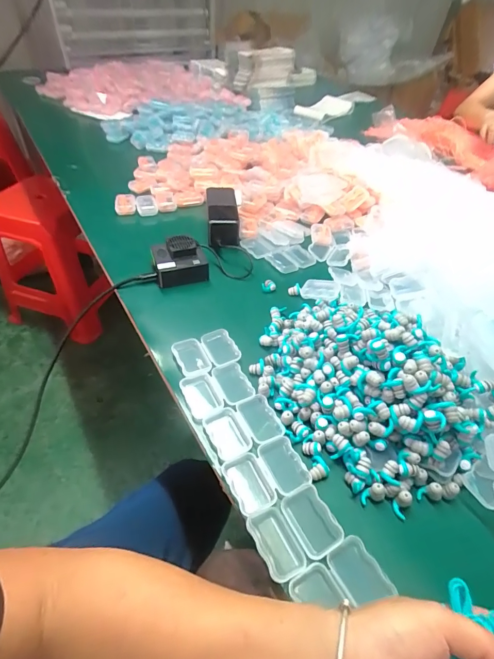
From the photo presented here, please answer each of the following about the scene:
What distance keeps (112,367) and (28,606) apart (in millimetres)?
1242

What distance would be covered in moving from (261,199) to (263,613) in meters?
0.643

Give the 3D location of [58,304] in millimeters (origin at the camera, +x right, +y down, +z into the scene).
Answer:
(-750, -100, 1449)

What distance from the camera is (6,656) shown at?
21.5 centimetres

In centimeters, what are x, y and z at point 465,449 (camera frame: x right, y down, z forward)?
(21.9, 12.1, 36.4)

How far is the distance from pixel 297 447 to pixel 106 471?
922mm

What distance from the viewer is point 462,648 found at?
0.210 metres

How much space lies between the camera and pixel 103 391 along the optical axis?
1346 millimetres

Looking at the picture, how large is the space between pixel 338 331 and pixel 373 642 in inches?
10.53

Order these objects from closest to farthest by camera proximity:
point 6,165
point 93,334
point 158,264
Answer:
1. point 158,264
2. point 93,334
3. point 6,165

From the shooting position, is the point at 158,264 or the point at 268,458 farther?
the point at 158,264

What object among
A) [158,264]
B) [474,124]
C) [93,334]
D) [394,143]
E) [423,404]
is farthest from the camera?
[93,334]

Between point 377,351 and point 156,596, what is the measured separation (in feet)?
0.905

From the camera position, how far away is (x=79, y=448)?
45.55 inches

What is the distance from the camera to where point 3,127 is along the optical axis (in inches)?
82.34

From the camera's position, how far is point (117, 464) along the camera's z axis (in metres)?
1.119

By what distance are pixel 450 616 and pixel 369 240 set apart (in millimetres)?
522

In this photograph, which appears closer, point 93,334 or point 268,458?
point 268,458

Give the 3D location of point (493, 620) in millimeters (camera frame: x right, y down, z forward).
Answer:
(158, 186, 233)

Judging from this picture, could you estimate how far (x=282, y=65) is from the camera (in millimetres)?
1086

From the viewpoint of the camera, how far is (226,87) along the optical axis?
3.647 ft

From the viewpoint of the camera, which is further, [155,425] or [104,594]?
[155,425]

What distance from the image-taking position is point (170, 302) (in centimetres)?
56.1
